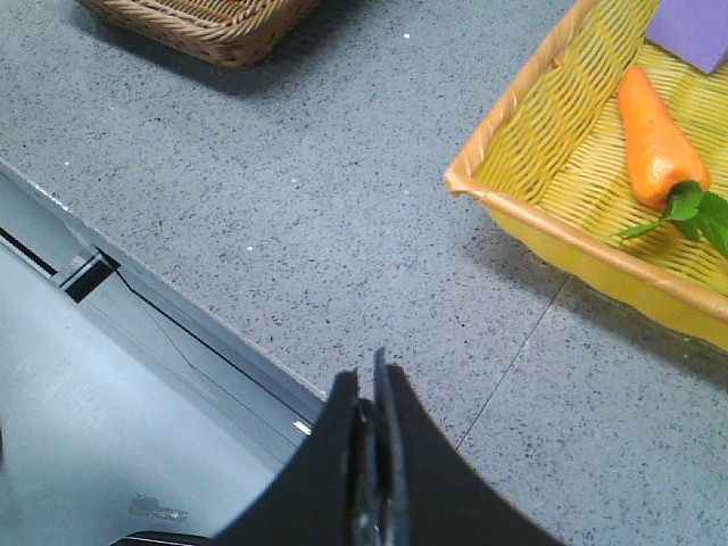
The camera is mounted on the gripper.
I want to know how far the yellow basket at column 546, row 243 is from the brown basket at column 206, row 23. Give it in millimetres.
275
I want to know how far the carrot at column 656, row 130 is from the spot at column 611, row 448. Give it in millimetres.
191
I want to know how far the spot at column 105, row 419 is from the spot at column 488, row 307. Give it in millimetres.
1111
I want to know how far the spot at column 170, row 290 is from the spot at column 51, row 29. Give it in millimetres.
305
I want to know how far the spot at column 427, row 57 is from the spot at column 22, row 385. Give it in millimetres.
1217
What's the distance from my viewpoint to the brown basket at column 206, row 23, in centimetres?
39.1
